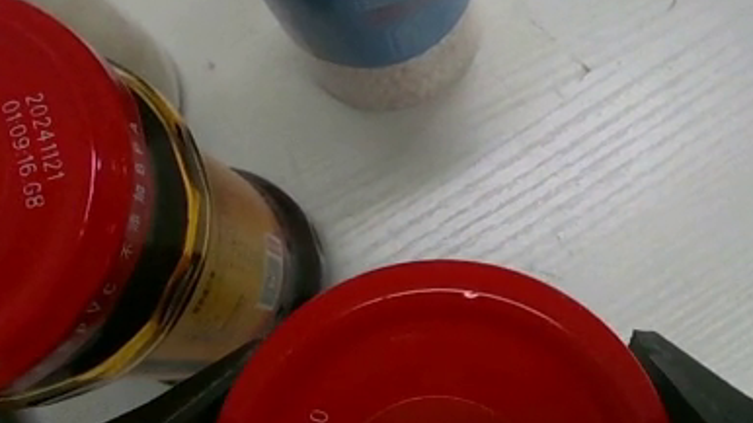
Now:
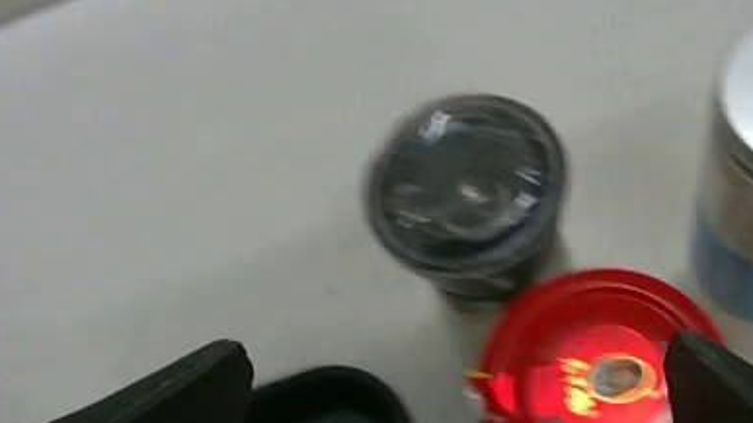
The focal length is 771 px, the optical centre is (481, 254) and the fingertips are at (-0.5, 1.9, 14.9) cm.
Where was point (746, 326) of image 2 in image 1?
[378, 74]
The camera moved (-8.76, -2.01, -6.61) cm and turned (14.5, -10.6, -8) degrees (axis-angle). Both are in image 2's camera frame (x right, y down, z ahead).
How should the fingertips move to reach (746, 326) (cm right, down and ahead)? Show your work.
In image 1: (378, 74)
Lens distortion: small
Corrected for the turn = (378, 74) rotated by (-14.5, 10.6, 8) degrees = (534, 270)
Disparity in x = 534 - 746 = -212 px
Pixels from centre = 534 - 481 = 53 px
Depth = (focal length * move right - pixels from centre * move ahead) / disparity = (771 * (-8.76) - 53 * (-6.61)) / (-212) = (-6753.96 - (-350.33)) / (-212) = -6403.63 / (-212) = 30.2 cm
Right of the camera = (x - centre x) * depth / focal length = (746 - 481) * 30.2 / 771 = 10.4 cm
Down from the camera = (y - centre y) * depth / focal length = (326 - 254) * 30.2 / 771 = 2.8 cm
Offset = (right, down, depth) - fingertips = (10.4, 2.8, 30.2) - (-0.5, 1.9, 14.9) = (10.9, 0.9, 15.3) cm
Is that point where the fingertips would close? no
